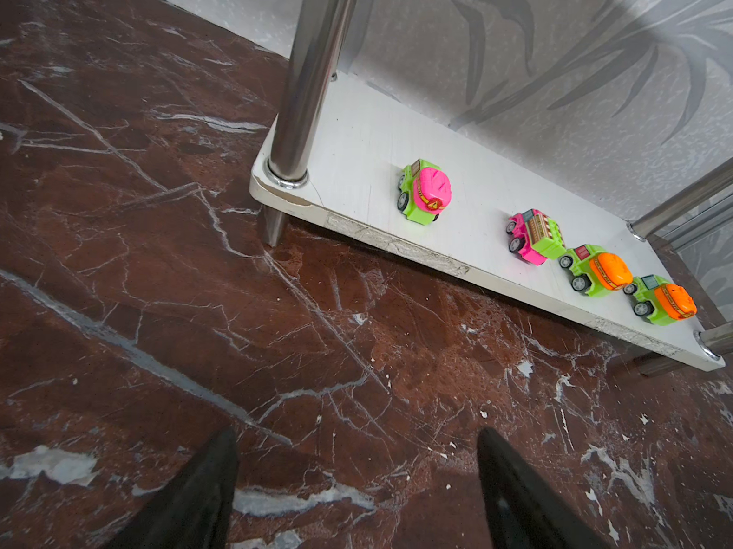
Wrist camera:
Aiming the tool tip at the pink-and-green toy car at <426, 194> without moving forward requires 0.048 metres right and 0.033 metres up.
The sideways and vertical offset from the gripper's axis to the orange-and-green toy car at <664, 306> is 0.286 metres right and 0.072 metres down.
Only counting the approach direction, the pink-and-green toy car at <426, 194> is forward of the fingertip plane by 0.155 metres.
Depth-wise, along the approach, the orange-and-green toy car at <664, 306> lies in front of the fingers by 0.181 metres.
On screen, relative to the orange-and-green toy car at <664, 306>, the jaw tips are lower.
